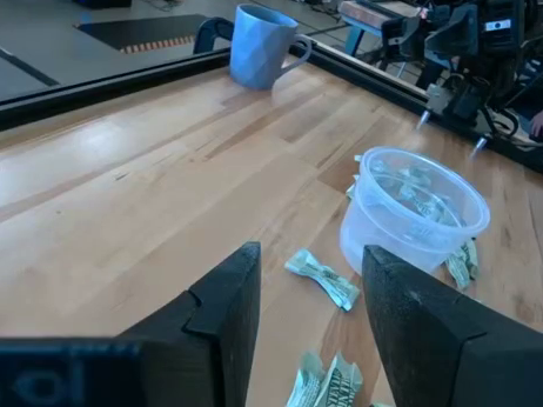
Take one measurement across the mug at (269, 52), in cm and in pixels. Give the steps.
Real span ~ 11.7 cm
Opposite edges: (264, 89), (276, 12)
Span in pixels = sqrt((276 - 264)**2 + (89 - 12)**2) = 78 px
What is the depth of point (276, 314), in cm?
26.7
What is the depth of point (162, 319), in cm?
6.5
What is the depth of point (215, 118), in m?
0.466
